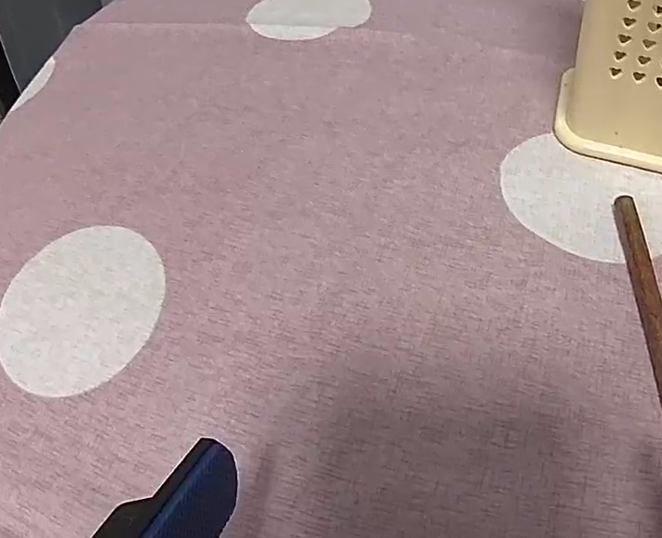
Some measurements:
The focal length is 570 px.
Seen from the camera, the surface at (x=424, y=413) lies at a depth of 5.8 inches.
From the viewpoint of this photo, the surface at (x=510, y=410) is 5.7 inches away.
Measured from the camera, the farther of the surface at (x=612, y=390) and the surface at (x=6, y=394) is the surface at (x=6, y=394).
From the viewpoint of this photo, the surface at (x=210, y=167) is 8.7 inches away.
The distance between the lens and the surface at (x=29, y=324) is 7.2 inches.
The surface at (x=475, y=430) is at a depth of 5.6 inches.
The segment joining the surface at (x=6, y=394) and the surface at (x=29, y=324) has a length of 1.1 inches.
